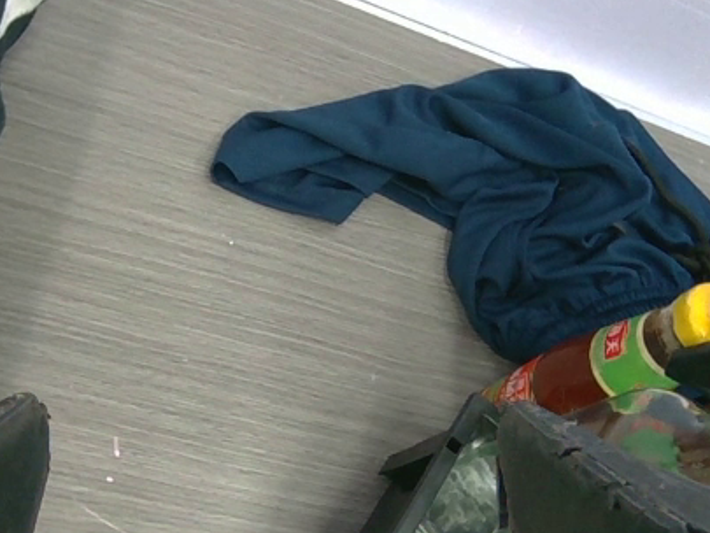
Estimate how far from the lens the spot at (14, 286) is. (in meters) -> 0.403 meters
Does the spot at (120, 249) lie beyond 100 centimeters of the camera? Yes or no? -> No
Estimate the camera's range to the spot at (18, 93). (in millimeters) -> 453 millimeters
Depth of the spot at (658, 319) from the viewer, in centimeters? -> 34.9 centimeters
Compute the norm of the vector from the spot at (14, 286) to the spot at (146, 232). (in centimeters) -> 8.3 centimeters
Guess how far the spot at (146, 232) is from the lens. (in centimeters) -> 44.8 centimeters
